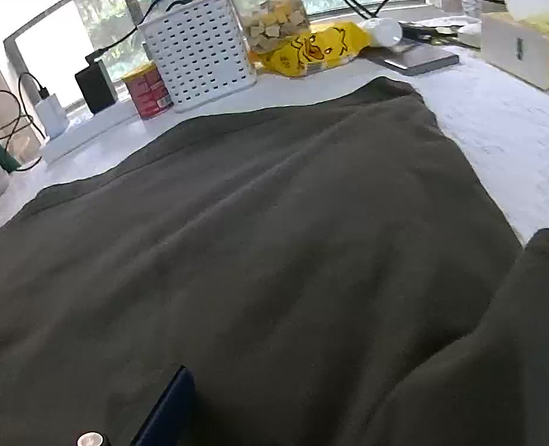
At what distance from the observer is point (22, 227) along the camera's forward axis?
0.299 metres

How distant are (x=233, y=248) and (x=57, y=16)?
6.952 ft

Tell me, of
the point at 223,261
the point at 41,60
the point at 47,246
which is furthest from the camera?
the point at 41,60

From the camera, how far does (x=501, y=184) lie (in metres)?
0.165

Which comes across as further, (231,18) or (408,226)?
(231,18)

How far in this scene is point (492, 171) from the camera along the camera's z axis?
174 millimetres

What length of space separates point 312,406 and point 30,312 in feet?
0.671

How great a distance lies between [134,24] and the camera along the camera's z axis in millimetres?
1648

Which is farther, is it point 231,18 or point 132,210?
point 231,18

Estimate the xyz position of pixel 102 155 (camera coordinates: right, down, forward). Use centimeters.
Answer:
(-19.7, -8.1, 38.2)

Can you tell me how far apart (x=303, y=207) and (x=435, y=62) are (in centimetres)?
22.5

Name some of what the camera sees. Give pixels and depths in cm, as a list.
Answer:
- garment [232, 259]: 17.1 cm

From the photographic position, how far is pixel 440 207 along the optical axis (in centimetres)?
15.5

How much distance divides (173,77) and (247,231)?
265mm

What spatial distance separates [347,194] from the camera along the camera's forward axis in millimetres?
177

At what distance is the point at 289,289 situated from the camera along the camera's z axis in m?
0.147

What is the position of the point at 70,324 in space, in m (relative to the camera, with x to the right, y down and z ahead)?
(-0.119, 0.054, 0.181)

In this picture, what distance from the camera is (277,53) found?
360 mm
